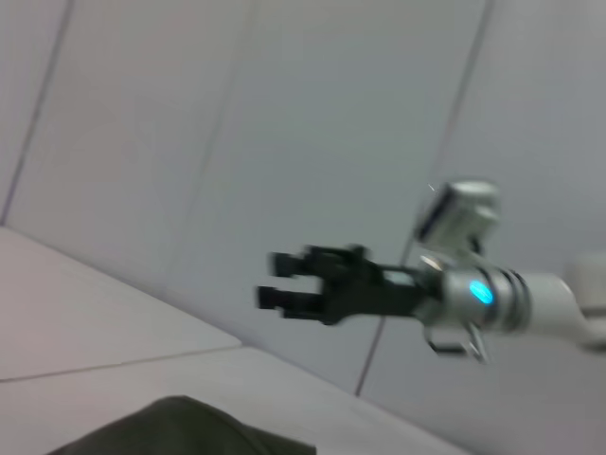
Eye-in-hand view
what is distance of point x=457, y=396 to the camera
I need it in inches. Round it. It's 30 in away.
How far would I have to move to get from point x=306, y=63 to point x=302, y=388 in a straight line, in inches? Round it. I get 19 in.
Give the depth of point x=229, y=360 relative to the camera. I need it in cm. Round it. The depth is 76 cm.
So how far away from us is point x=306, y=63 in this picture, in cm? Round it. 88 cm from the camera.
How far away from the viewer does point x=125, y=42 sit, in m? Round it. Approximately 1.00 m.
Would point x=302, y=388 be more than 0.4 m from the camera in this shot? Yes
